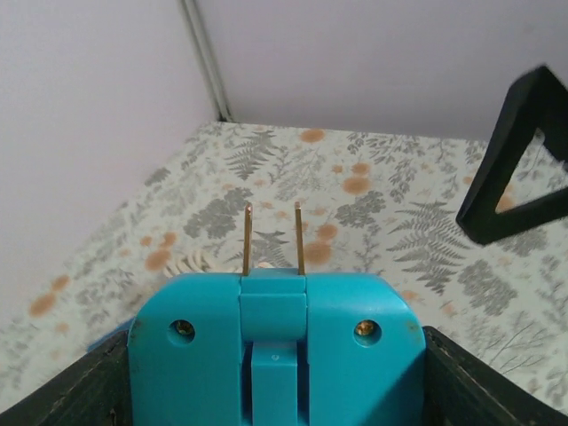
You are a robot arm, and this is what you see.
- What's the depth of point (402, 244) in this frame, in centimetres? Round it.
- approximately 51cm
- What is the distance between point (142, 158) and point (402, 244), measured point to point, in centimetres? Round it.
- approximately 49cm
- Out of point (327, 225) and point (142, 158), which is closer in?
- point (327, 225)
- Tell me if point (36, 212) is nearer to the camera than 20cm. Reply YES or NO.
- NO
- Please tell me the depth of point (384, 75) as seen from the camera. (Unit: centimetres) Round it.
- approximately 68cm
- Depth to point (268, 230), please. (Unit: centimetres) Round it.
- approximately 57cm
